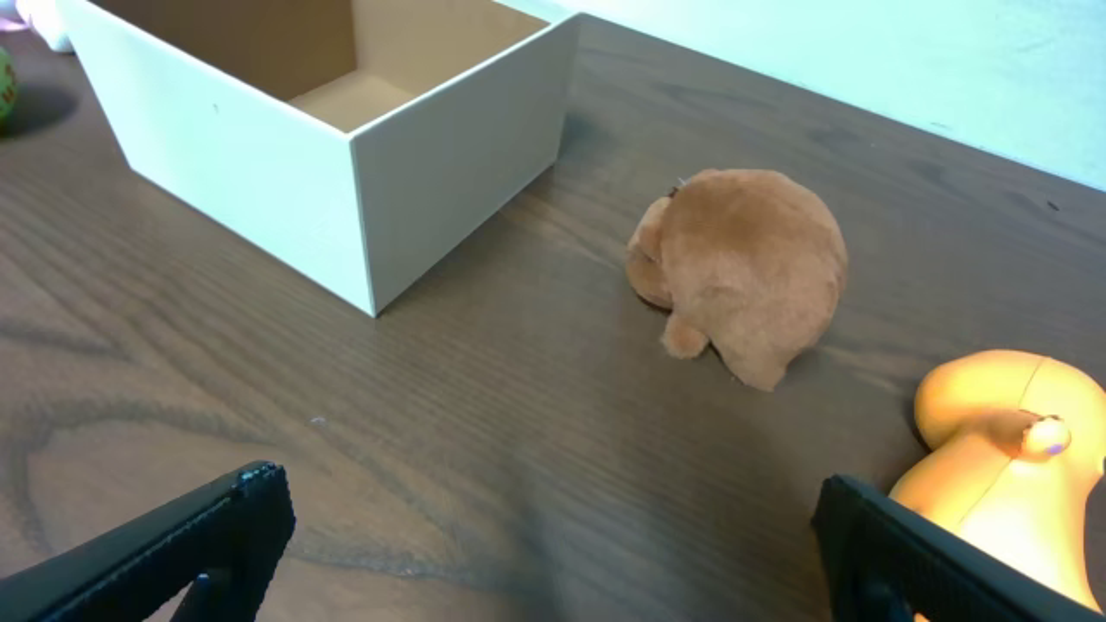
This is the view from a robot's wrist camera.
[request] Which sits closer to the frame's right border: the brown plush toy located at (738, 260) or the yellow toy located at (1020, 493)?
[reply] the yellow toy
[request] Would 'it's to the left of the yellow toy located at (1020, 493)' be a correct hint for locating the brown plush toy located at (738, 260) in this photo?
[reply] yes
